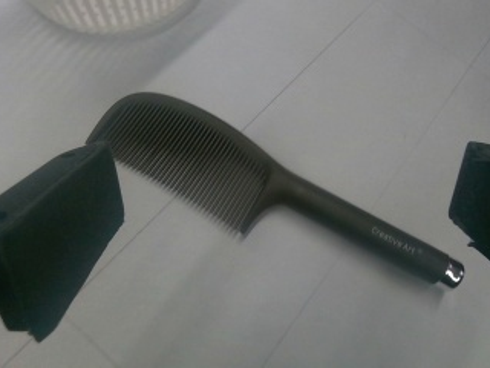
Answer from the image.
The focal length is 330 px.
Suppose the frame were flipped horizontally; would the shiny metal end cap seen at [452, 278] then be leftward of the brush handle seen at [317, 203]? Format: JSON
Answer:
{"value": "yes"}
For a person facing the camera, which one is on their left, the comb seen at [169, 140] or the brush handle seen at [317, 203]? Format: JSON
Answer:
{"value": "the brush handle"}
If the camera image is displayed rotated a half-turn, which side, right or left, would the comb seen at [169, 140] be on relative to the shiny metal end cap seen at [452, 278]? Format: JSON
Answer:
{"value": "right"}
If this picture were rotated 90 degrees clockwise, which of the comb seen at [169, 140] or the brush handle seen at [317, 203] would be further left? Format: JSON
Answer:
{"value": "the brush handle"}
